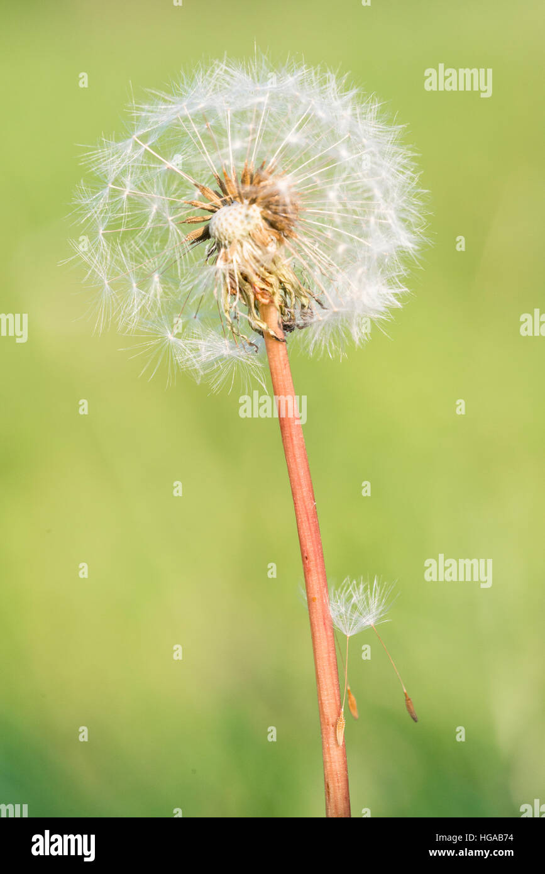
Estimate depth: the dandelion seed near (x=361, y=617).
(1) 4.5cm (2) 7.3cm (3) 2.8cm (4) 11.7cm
4
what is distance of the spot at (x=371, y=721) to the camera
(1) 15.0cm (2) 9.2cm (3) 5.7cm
1
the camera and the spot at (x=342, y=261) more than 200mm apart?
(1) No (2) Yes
1
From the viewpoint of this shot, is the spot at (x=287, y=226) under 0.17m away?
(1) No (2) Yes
2
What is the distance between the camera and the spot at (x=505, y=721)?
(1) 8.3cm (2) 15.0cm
2
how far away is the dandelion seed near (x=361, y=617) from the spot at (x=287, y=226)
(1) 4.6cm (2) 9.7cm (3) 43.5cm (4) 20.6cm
1
